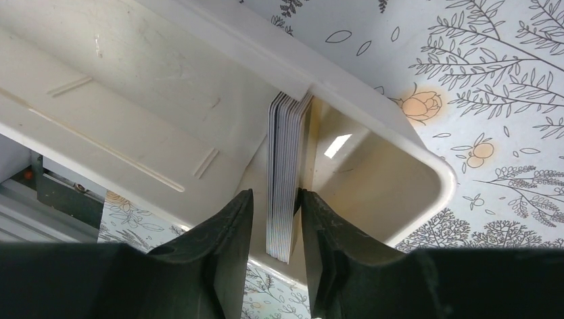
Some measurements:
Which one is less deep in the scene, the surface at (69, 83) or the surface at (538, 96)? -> surface at (538, 96)
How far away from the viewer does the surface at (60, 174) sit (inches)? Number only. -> 10.3
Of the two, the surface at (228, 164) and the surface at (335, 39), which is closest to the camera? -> surface at (335, 39)
